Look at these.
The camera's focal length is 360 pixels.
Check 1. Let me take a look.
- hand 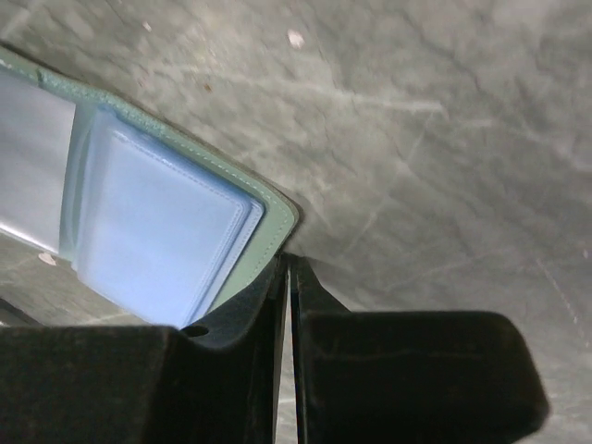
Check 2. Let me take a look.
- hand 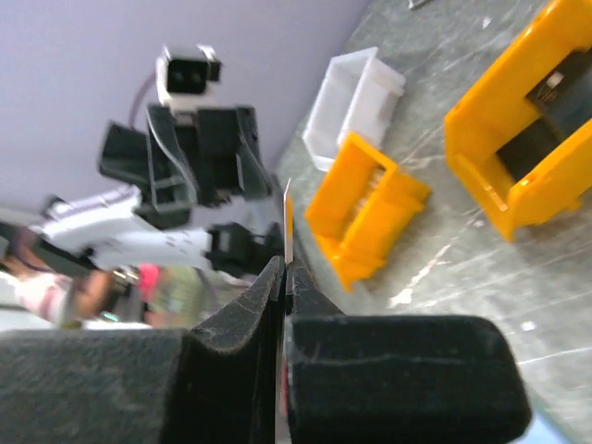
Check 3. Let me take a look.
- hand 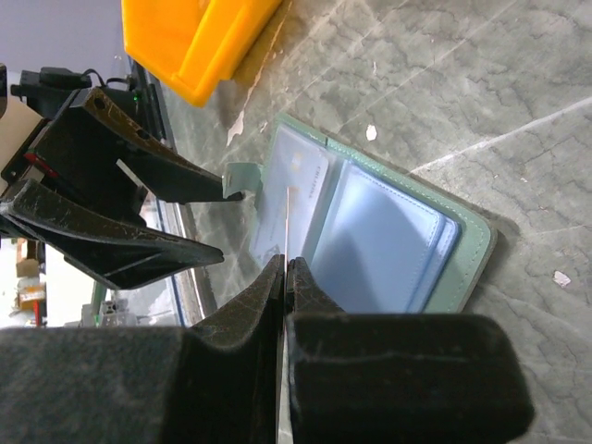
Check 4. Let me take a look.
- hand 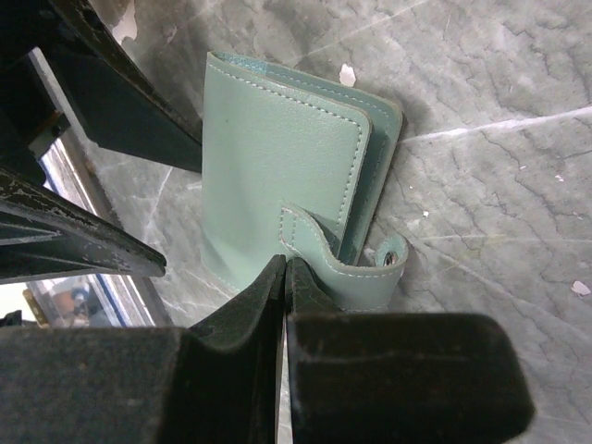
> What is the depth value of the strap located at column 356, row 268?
12.4 centimeters
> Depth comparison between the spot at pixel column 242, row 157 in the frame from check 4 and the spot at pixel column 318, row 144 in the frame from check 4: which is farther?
The spot at pixel column 242, row 157 in the frame from check 4
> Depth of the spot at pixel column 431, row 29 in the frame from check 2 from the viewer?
53.2 centimeters
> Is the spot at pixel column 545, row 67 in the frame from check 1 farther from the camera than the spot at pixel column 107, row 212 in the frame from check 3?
No
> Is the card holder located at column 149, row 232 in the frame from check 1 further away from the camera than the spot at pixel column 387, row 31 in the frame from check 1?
Yes
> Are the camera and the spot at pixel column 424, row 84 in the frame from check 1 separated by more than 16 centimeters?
No
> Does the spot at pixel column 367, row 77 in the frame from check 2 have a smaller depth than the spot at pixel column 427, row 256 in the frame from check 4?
No
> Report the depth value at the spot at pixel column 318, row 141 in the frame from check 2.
61.6 centimeters
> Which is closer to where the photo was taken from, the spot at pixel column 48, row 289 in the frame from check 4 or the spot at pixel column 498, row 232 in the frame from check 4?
The spot at pixel column 498, row 232 in the frame from check 4
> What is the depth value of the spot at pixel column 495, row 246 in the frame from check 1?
12.5 centimeters
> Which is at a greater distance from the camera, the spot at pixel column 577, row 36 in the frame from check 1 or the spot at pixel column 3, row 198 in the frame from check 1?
The spot at pixel column 3, row 198 in the frame from check 1
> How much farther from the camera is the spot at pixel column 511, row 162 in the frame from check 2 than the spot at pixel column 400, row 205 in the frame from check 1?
24.2 centimeters
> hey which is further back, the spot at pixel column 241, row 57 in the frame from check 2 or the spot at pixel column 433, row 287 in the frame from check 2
The spot at pixel column 241, row 57 in the frame from check 2
